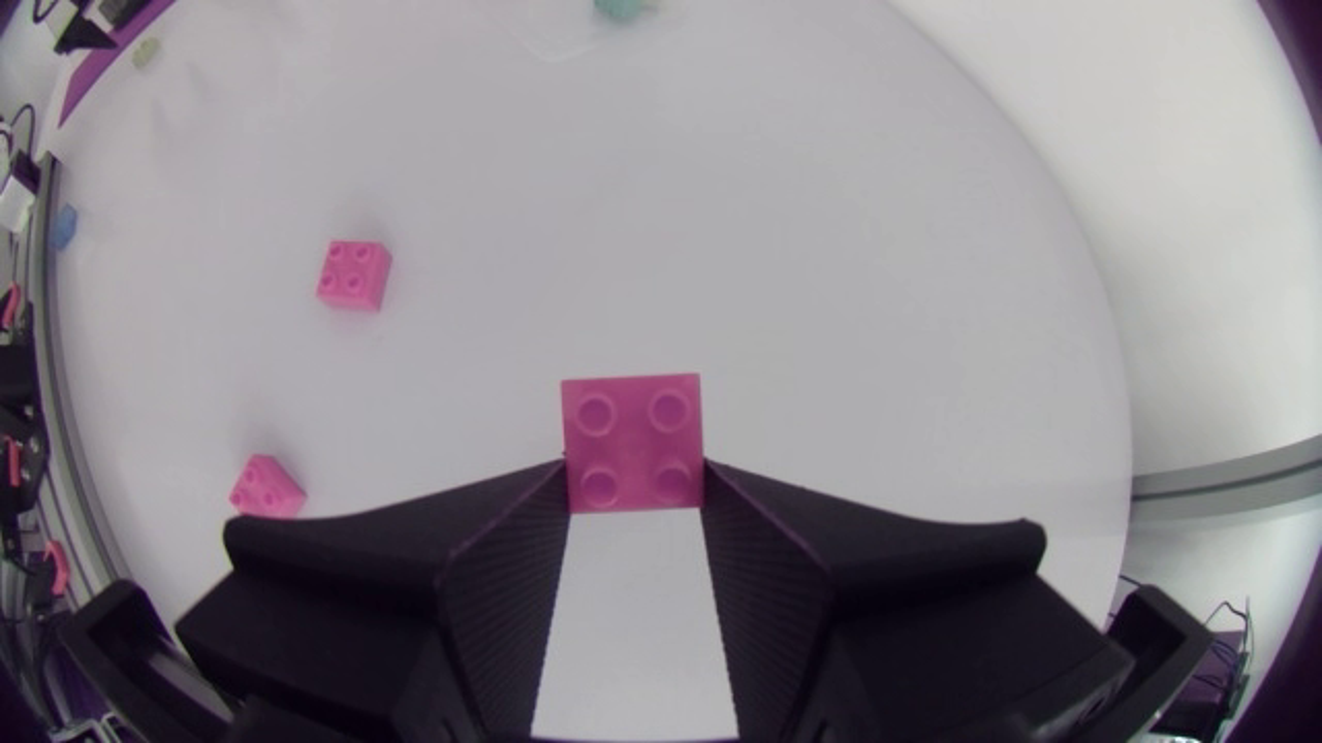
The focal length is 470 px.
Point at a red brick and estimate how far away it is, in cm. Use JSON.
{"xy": [628, 438], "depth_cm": 9.7}
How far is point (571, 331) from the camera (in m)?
0.228
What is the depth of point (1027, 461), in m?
0.260
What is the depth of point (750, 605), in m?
0.065
